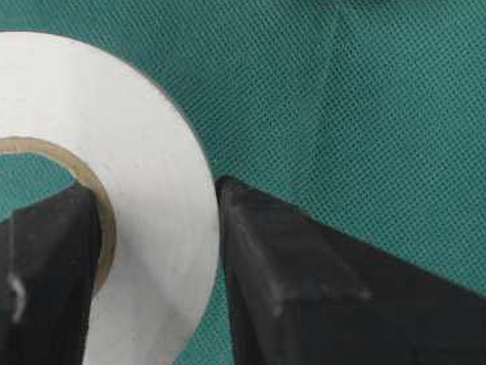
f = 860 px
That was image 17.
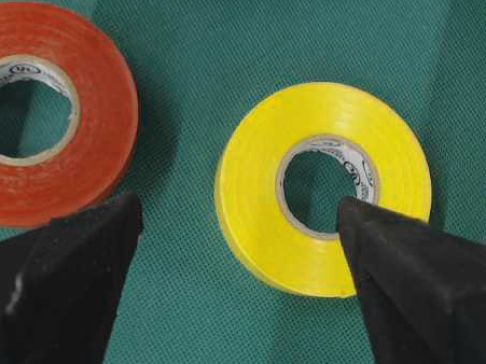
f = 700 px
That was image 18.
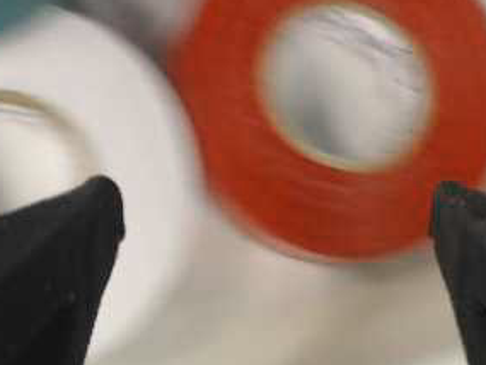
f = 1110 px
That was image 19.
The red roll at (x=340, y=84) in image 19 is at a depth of 26.2 centimetres.
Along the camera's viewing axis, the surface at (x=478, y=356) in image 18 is 8.4 centimetres out.
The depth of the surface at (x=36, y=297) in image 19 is 11.9 centimetres.
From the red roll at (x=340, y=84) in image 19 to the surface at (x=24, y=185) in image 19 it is 7.7 centimetres.
